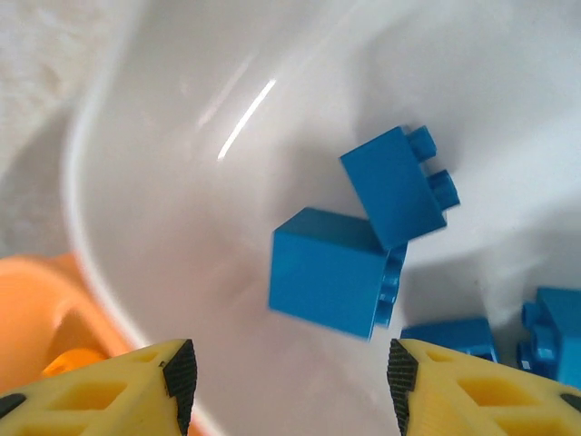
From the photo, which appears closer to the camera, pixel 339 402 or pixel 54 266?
pixel 54 266

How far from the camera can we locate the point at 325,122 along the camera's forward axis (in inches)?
5.30

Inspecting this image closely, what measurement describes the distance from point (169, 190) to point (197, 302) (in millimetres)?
43

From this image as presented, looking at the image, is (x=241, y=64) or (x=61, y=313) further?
(x=61, y=313)

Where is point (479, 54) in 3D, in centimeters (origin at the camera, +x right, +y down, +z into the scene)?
(6.0, -5.3, 11.1)

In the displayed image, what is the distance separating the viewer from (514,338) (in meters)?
0.131

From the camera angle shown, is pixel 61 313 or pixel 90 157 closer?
pixel 90 157

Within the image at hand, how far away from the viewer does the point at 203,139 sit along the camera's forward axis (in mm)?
131

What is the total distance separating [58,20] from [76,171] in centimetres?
12.2

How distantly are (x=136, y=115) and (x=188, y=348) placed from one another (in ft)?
0.223

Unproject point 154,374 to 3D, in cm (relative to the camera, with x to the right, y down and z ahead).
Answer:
(-2.7, 3.0, 7.0)

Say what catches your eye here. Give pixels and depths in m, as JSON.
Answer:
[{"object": "white tub", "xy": [128, 154], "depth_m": 0.111}, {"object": "slightly blurred blue brick", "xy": [331, 273], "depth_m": 0.118}]

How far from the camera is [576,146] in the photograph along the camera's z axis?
0.357 ft

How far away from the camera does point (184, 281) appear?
134 mm

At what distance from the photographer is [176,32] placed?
9.3 cm

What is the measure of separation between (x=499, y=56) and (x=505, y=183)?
4.0cm

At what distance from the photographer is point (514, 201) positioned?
120 millimetres

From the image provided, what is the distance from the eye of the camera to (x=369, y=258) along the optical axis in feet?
0.366
